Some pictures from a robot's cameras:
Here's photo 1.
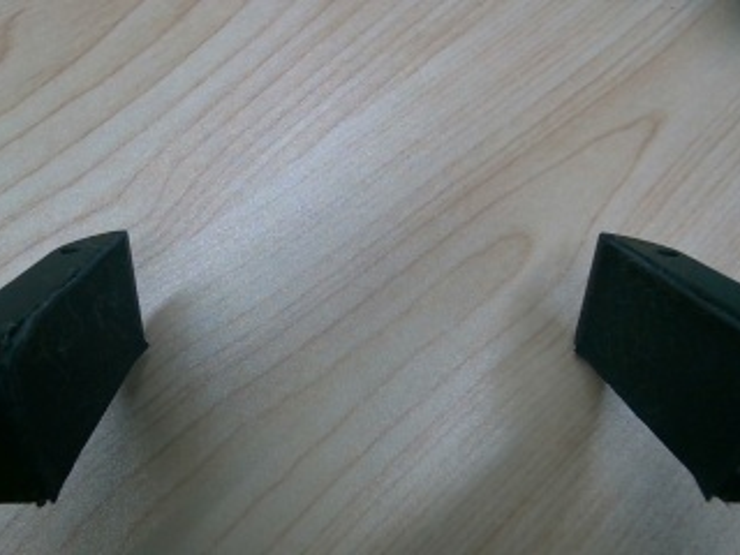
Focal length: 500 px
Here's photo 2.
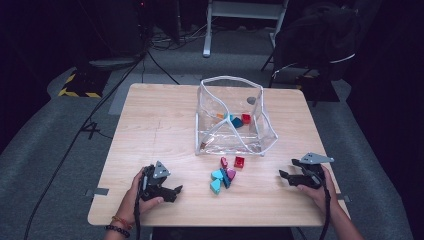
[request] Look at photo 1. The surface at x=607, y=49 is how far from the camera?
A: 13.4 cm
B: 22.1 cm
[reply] A: 13.4 cm
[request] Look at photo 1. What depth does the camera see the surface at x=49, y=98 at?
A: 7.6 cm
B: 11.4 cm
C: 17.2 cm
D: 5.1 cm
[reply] B: 11.4 cm
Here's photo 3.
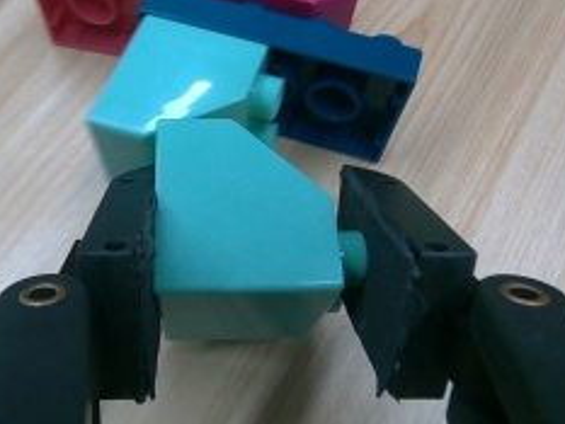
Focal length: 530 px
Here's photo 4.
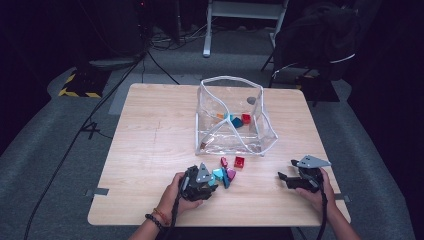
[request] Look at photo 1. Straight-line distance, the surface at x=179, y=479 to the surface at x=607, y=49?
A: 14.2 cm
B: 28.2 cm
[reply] A: 14.2 cm
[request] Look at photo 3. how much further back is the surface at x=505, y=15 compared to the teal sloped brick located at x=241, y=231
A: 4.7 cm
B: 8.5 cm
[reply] B: 8.5 cm
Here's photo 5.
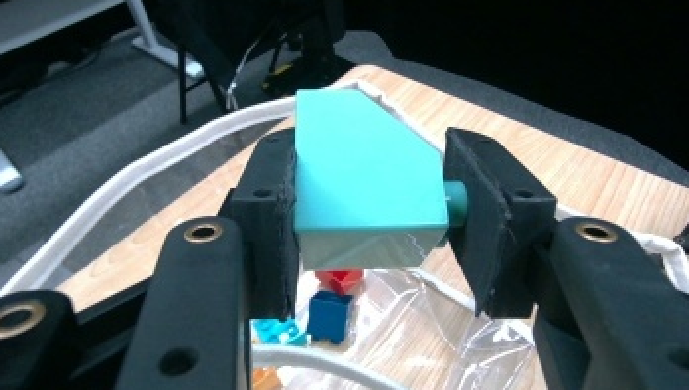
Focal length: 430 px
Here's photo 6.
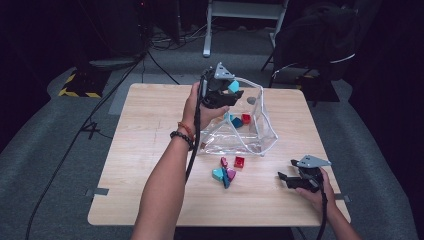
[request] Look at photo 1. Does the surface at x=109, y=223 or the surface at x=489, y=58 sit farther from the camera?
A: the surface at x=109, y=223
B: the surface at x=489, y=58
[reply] B: the surface at x=489, y=58
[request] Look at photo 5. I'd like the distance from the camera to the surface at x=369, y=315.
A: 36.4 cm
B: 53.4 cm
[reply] A: 36.4 cm
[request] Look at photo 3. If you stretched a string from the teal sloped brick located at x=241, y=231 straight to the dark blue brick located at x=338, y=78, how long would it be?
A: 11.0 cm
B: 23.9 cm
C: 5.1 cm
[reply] C: 5.1 cm
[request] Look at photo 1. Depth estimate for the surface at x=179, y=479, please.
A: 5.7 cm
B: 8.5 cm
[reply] B: 8.5 cm
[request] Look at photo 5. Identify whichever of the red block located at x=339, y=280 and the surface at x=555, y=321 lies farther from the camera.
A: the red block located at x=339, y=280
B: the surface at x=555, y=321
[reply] A: the red block located at x=339, y=280
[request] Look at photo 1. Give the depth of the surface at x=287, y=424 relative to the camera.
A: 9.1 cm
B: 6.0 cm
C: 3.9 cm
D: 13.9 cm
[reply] A: 9.1 cm
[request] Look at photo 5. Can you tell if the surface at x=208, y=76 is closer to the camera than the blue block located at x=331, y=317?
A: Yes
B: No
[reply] B: No
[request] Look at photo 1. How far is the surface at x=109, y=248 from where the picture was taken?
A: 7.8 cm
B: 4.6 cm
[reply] A: 7.8 cm
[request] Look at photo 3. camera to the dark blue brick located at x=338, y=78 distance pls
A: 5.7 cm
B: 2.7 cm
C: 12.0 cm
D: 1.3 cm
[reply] C: 12.0 cm
